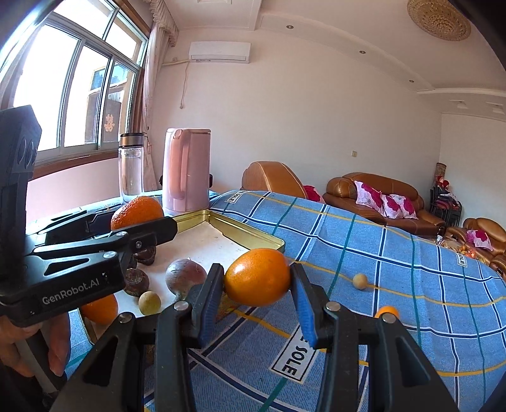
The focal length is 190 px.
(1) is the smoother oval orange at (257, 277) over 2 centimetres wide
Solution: yes
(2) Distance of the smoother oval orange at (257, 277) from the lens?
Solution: 0.099 metres or so.
